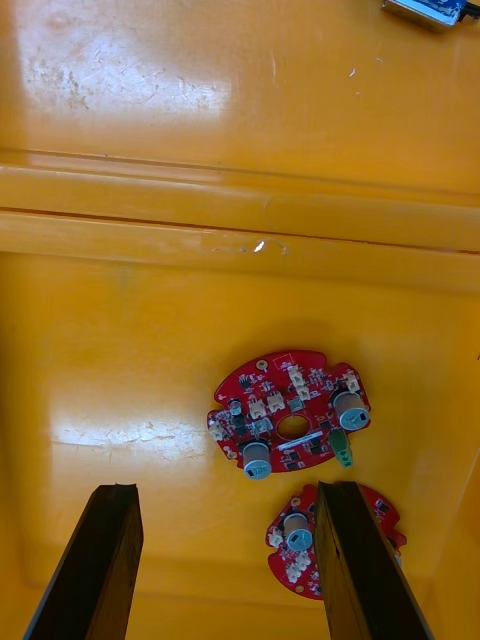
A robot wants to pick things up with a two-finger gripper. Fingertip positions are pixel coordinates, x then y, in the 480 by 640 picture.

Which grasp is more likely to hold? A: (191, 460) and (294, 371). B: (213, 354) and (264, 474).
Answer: B

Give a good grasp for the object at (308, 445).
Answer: [[191, 375], [279, 476]]

